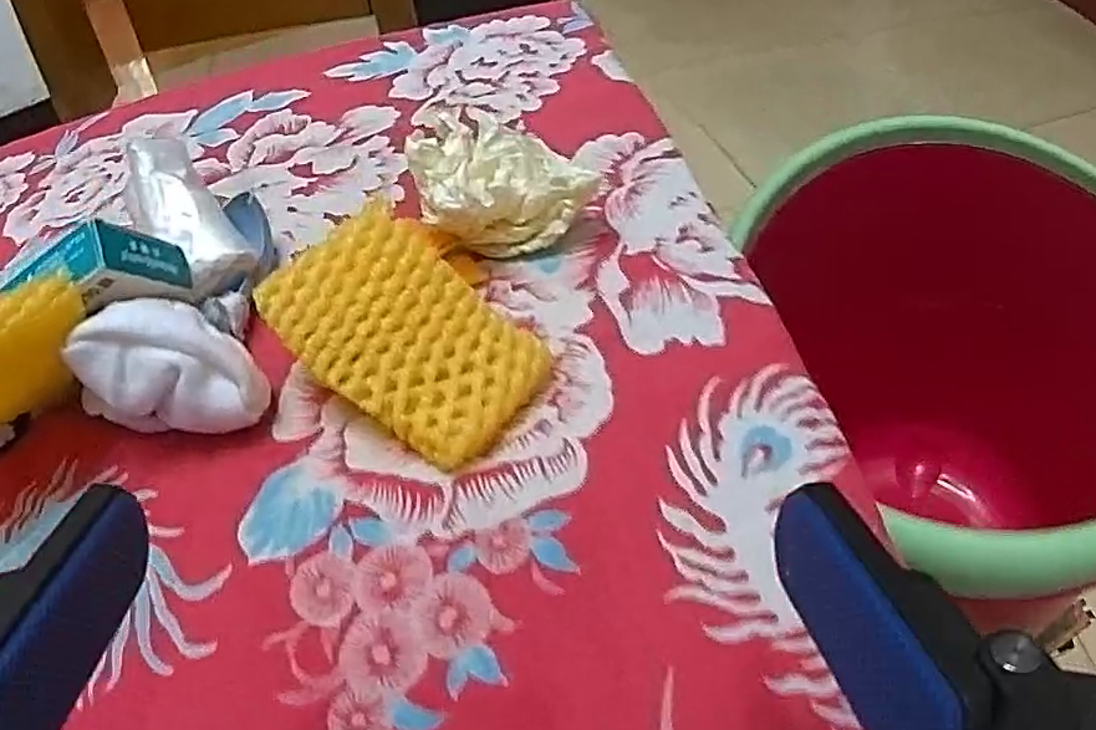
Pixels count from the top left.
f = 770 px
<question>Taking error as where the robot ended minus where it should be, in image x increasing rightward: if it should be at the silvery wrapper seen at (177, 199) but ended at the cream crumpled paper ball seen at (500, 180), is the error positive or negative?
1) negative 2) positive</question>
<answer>2</answer>
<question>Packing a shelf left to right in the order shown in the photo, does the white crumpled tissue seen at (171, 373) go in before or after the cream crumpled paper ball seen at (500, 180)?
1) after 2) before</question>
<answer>2</answer>
